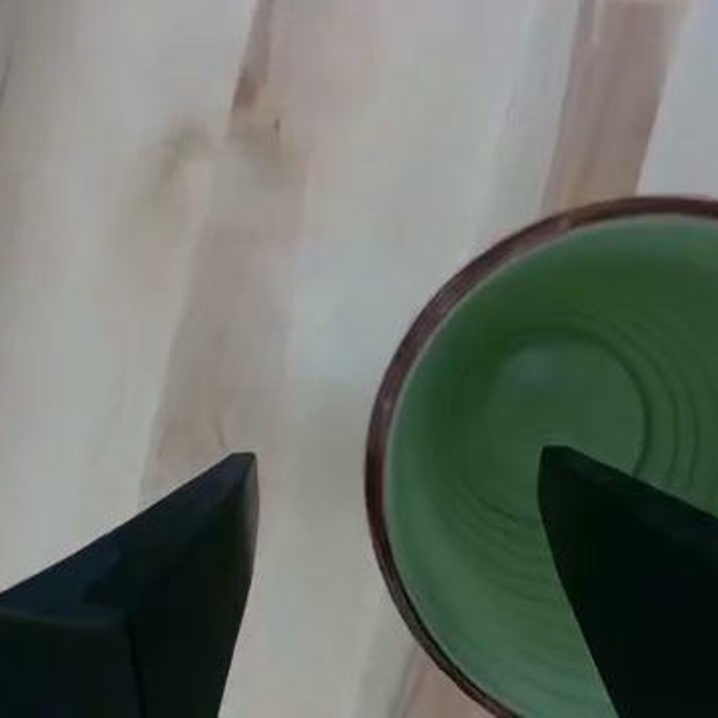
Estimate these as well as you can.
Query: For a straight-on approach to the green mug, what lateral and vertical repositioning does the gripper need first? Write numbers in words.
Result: Right: three inches, up: zero inches.
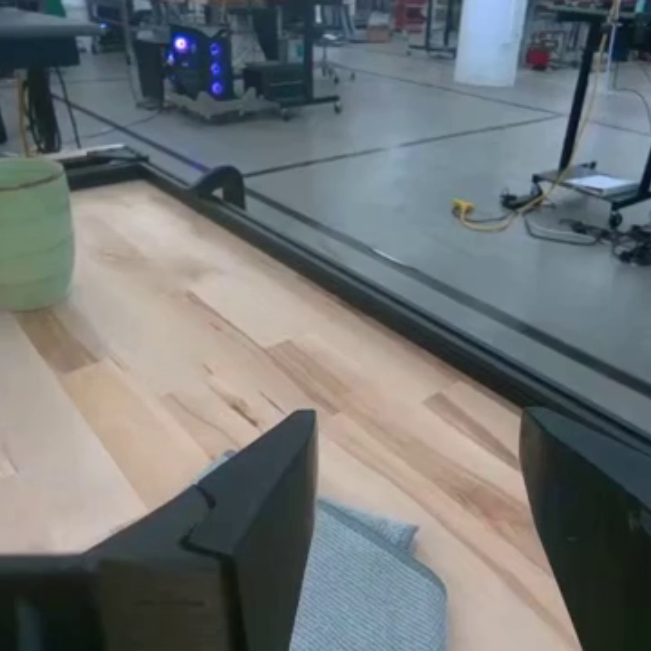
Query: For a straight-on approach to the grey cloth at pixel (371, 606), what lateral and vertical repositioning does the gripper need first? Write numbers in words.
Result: Left: zero inches, down: six inches.
